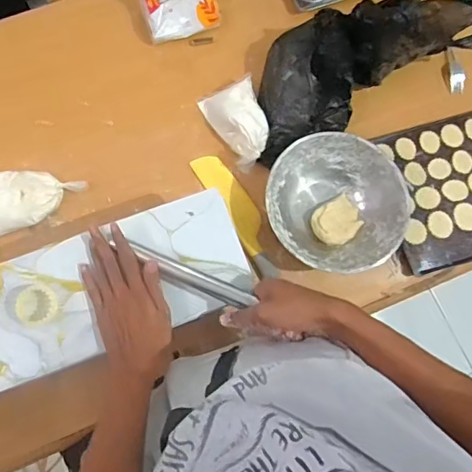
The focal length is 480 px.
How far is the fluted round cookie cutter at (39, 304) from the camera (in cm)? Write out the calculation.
Edge pixels: (36, 282), (36, 326)
Real size across the line of sight: about 5.7 cm
Apparent size = 326 - 282 = 44 px
Depth = focal length * real size / apparent size = 480 * 5.7 / 44 = 62.2 cm
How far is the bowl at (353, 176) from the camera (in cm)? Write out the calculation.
Edge pixels: (264, 204), (412, 204)
Real size across the line of sight: about 23.9 cm
Apparent size = 412 - 264 = 148 px
Depth = focal length * real size / apparent size = 480 * 23.9 / 148 = 77.5 cm
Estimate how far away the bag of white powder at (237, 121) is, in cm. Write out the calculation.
Edge pixels: (217, 92), (254, 163)
Real size across the line of sight: about 13.8 cm
Apparent size = sqrt((254 - 217)^2 + (163 - 92)^2) = 80 px
Depth = focal length * real size / apparent size = 480 * 13.8 / 80 = 82.8 cm
